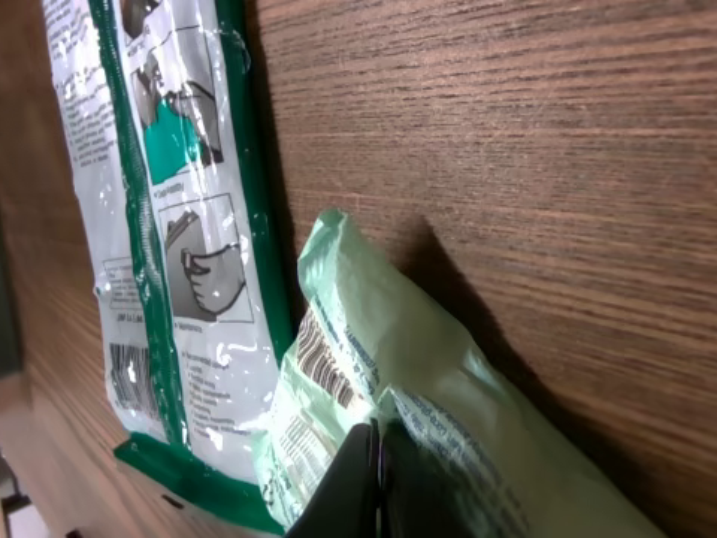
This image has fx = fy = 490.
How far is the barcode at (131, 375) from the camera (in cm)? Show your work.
True size ~ 2.9 cm
Endpoints: (127, 346), (136, 410)
Size in pixels = sqrt((136 - 127)**2 + (410 - 346)**2) = 65 px
Depth = focal length * true size / size in pixels = 490 * 2.9 / 65 = 21.9 cm
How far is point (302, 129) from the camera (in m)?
0.131
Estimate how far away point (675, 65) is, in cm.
7.3
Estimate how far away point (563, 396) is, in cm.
9.4
